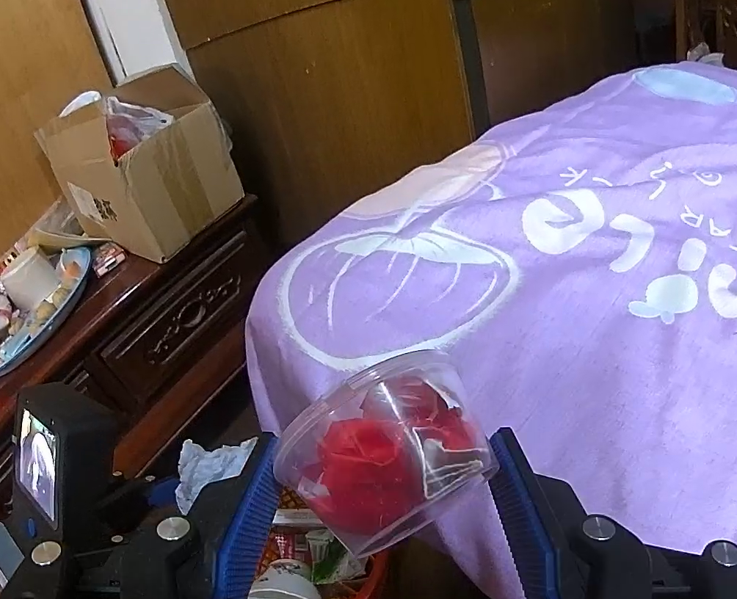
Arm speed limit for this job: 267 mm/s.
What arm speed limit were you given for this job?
267 mm/s
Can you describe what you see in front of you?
My gripper is holding a clear plastic cup with red contents, near a bed with a purple cover and a dark wooden cabinet with an open cardboard box on it.
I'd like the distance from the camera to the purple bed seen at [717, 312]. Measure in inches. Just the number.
7.5
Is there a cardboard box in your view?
Yes, there is.
